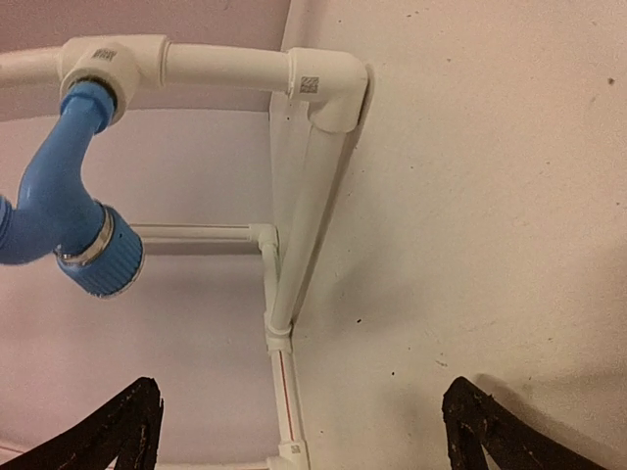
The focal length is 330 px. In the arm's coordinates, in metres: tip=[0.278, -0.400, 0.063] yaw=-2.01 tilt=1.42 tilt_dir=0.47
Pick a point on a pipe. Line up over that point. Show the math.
Pipe: pixel (194, 64)
Where the gripper would land: (467, 375)
Offset right in the image ≈ -0.042 m
Offset up in the image ≈ 0.149 m
Image right, in the arm's axes = (cos(yaw), sin(yaw)) = (cos(-2.01), sin(-2.01)) = (-0.425, -0.905)
Image up, in the arm's axes = (-sin(yaw), cos(yaw)) = (0.905, -0.425)
Move = offset right * image right + offset up * image up = -0.042 * (-0.425, -0.905) + 0.149 * (0.905, -0.425) = (0.153, -0.025) m
New position = tip + move = (0.278, -0.400) + (0.153, -0.025) = (0.431, -0.425) m
Length of the move = sqrt(0.153^2 + (-0.025)^2) = 0.155 m
Lined up already (within 0.02 m)? 0.155 >= 0.02, so no
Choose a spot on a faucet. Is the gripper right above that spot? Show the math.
Faucet: pixel (55, 217)
Where the gripper would land: (467, 375)
Offset right in the image ≈ -0.008 m
Offset up in the image ≈ 0.056 m
Image right, in the arm's axes = (cos(yaw), sin(yaw)) = (cos(-2.01), sin(-2.01)) = (-0.425, -0.905)
Image up, in the arm's axes = (-sin(yaw), cos(yaw)) = (0.905, -0.425)
Move = offset right * image right + offset up * image up = -0.008 * (-0.425, -0.905) + 0.056 * (0.905, -0.425) = (0.054, -0.017) m
New position = tip + move = (0.278, -0.400) + (0.054, -0.017) = (0.332, -0.417) m
Length of the move = sqrt(0.054^2 + (-0.017)^2) = 0.057 m
Lined up (within 0.02 m)? 0.057 >= 0.02, so no
